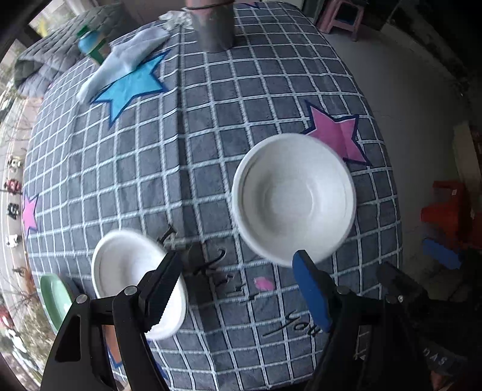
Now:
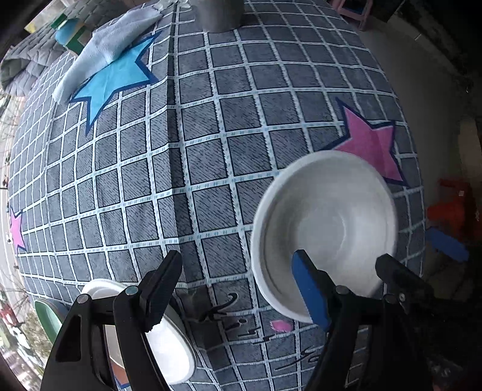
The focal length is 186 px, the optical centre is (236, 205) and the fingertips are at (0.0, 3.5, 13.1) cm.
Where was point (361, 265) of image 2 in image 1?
[327, 228]
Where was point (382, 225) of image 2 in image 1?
[343, 196]
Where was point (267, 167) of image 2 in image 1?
[248, 150]
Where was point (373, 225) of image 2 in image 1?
[335, 196]
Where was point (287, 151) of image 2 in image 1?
[263, 139]
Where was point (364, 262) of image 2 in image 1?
[330, 224]
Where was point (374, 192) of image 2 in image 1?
[335, 170]
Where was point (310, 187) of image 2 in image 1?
[279, 162]
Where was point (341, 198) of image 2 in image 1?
[308, 174]
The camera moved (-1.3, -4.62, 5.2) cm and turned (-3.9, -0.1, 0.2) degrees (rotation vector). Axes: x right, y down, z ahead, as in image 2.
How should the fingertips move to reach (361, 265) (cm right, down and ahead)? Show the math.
Match in image 1: (327, 228)
Lens distortion: too large to triangulate
Depth ≈ 13.6 cm
Right of the camera ≈ 11.4 cm
Down from the camera ≈ 5.6 cm
Offset = (right, down, depth) - fingertips = (11.4, 5.6, 13.6) - (0.0, 3.5, 13.1) = (11.4, 2.1, 0.5) cm
Is that point where the fingertips would close? no
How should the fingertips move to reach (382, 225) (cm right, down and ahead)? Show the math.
Match in image 1: (343, 196)
Lens distortion: too large to triangulate
Depth ≈ 12.2 cm
Right of the camera ≈ 12.5 cm
Down from the camera ≈ 1.8 cm
Offset = (right, down, depth) - fingertips = (12.5, 1.8, 12.2) - (0.0, 3.5, 13.1) = (12.5, -1.7, -0.9) cm
Is that point where the fingertips would close? no
